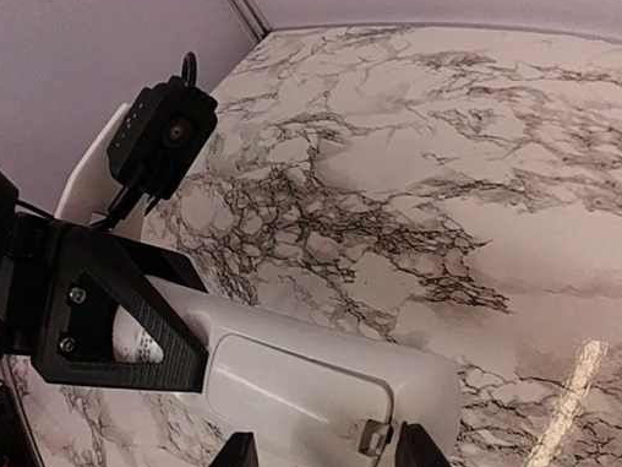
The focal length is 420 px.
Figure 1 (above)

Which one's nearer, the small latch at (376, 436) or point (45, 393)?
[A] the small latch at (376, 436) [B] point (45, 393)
A
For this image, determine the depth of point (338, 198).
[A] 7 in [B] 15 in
B
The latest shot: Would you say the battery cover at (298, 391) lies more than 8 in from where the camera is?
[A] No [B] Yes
A
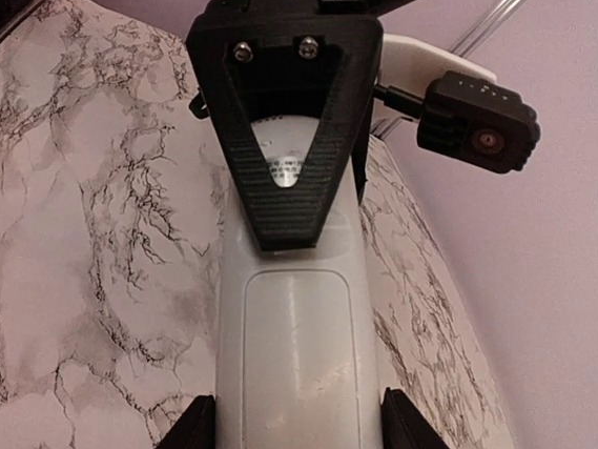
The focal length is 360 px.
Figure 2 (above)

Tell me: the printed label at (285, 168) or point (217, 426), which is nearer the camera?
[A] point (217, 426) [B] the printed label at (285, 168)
A
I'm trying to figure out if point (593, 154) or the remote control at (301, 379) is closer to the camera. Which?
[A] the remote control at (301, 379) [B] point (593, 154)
A
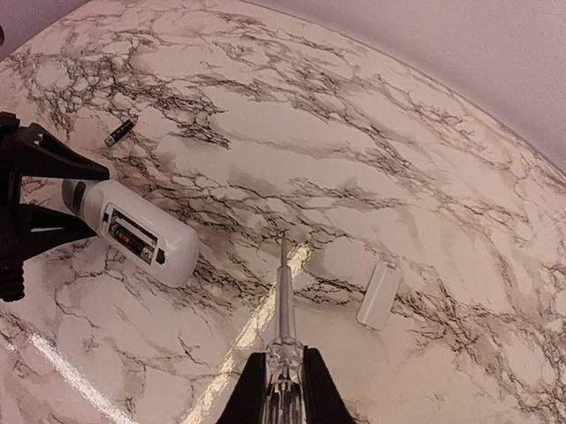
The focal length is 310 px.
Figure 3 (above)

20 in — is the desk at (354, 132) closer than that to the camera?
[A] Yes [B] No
A
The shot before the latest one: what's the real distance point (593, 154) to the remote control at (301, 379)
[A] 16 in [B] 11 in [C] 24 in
C
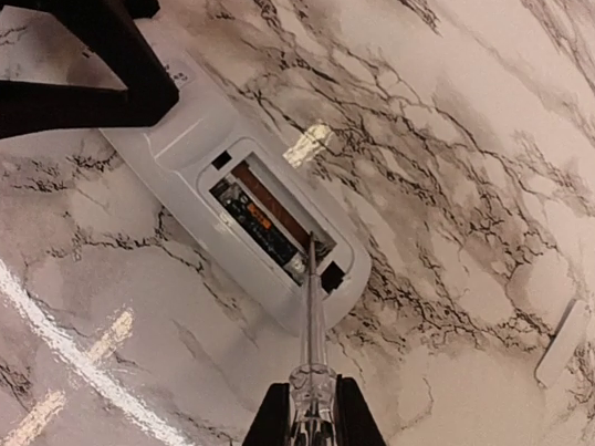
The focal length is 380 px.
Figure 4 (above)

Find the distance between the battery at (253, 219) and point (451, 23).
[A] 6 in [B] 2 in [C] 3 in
A
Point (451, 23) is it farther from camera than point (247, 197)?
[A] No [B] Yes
B
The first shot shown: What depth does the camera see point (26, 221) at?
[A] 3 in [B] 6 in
B
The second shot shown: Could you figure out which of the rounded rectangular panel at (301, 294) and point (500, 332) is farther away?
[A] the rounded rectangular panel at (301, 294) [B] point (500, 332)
B
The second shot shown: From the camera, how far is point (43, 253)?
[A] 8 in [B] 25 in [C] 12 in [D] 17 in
A
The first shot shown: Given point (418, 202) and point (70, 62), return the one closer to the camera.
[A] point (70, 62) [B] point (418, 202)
B
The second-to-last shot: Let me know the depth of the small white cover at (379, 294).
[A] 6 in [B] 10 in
B
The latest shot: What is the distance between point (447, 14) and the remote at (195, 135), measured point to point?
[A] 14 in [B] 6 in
B
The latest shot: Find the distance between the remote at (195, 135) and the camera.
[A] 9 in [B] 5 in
B
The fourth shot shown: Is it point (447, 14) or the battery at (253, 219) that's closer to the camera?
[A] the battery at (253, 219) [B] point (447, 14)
A
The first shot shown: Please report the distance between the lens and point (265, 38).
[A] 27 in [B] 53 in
A
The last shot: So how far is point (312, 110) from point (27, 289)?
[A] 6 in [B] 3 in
A
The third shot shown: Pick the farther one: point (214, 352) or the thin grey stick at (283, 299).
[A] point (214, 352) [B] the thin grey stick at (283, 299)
A
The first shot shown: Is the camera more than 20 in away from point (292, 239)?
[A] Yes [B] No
B
